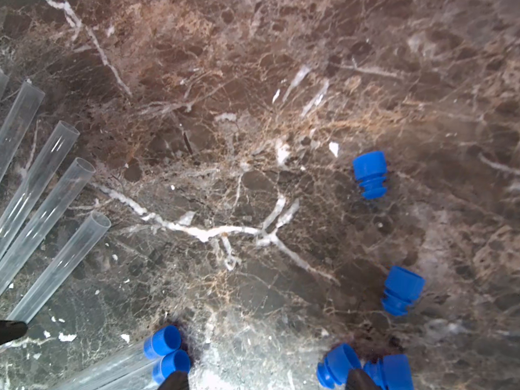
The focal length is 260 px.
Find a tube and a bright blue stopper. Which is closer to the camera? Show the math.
Tube: pixel (28, 98), depth ≈ 24.1 cm
Bright blue stopper: pixel (341, 361), depth ≈ 12.8 cm
Comparison: 12.8 < 24.1
Closer: bright blue stopper
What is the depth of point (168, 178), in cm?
18.6
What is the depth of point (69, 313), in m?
0.205
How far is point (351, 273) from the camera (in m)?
0.143
